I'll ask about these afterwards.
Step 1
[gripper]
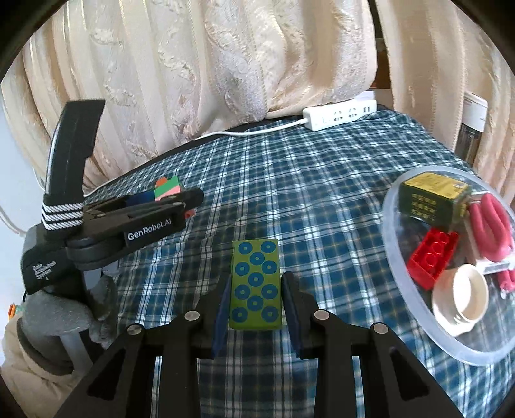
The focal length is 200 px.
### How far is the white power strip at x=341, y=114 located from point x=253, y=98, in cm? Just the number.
18.5

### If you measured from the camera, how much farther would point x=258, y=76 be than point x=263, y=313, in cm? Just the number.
20.6

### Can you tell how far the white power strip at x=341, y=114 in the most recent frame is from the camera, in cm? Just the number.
33.3

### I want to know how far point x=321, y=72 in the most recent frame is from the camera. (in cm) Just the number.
29.8

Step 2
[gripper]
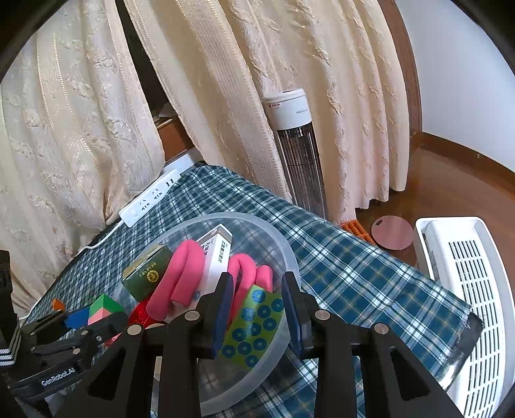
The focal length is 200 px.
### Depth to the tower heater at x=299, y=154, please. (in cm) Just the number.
55.3

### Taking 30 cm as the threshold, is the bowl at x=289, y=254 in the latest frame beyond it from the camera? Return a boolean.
false

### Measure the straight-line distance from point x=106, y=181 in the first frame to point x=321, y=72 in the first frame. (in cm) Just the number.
72.0

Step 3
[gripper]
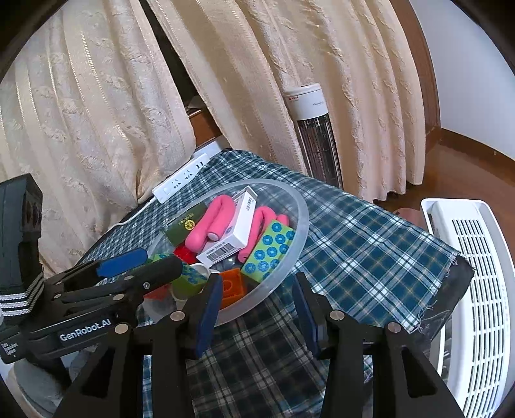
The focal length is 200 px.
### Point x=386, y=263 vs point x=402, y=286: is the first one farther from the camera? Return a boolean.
true

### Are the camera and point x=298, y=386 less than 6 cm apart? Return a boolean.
false

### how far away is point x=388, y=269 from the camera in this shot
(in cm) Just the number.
13.8

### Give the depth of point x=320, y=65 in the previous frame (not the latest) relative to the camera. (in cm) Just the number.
47.9

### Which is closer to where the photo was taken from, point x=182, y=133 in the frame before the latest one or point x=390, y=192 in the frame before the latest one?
point x=182, y=133 in the frame before the latest one

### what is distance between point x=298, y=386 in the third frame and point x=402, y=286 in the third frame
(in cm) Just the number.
10.9

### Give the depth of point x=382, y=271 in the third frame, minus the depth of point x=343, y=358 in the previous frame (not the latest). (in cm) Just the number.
8.8

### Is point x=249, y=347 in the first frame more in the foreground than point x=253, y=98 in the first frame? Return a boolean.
true

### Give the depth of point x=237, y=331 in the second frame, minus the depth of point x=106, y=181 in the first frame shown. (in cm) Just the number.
-41.1

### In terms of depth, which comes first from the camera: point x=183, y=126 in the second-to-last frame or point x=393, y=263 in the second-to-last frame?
point x=393, y=263 in the second-to-last frame

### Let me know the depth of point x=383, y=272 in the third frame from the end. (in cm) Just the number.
14.4

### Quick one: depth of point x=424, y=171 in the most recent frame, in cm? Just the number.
107.4

